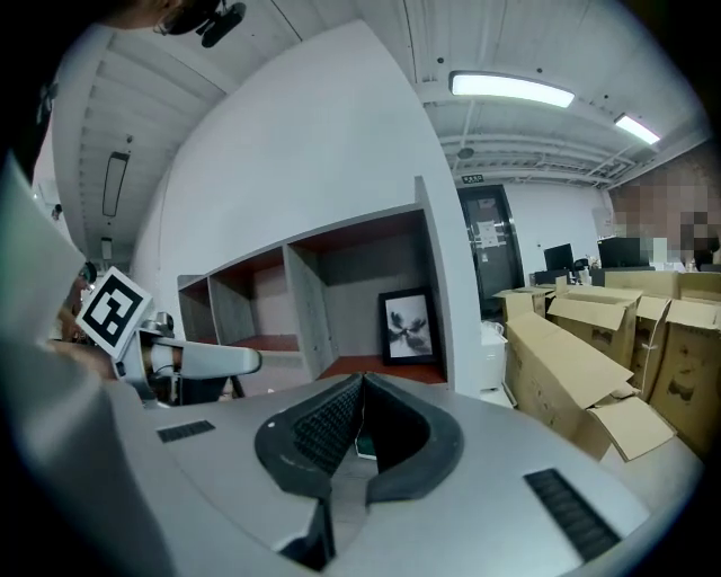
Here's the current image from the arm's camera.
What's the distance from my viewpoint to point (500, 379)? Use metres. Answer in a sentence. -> It's 0.653 m away.
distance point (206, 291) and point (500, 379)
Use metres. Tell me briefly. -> Just about 1.409 m.
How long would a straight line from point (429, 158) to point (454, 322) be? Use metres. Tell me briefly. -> Estimated: 0.390 m.
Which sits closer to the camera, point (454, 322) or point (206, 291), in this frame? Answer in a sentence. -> Point (454, 322) is closer.
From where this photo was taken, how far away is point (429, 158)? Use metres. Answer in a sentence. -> Point (429, 158) sits about 0.335 m away.
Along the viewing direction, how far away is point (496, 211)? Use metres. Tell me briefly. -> 2.422 m.
